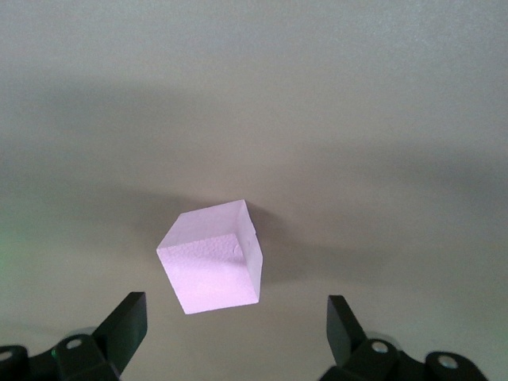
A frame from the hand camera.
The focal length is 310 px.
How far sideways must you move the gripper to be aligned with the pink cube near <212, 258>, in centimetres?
left 2.0

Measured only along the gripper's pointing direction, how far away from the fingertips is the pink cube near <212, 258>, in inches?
1.9

